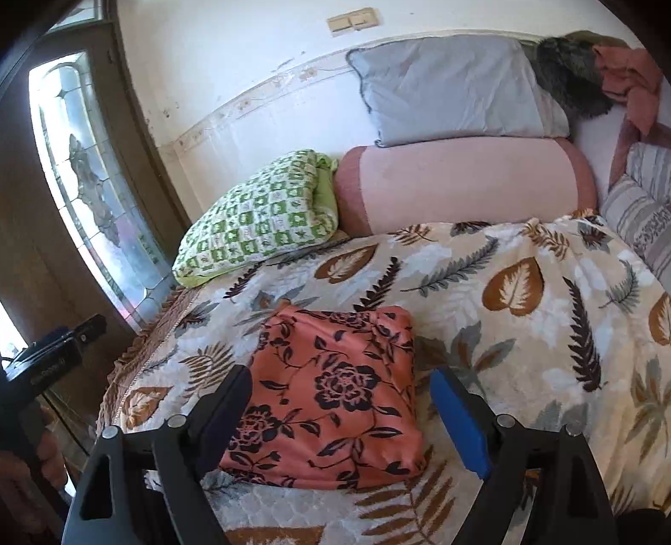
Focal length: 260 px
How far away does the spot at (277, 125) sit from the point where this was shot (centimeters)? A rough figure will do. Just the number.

91

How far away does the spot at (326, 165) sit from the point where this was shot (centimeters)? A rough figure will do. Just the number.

84

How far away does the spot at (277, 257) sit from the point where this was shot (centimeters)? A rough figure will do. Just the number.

70

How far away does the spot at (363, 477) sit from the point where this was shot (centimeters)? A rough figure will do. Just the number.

19

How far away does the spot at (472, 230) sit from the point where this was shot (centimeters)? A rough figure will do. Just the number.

57

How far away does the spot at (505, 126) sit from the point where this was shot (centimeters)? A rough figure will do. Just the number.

55

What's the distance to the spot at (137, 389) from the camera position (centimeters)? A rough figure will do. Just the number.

41

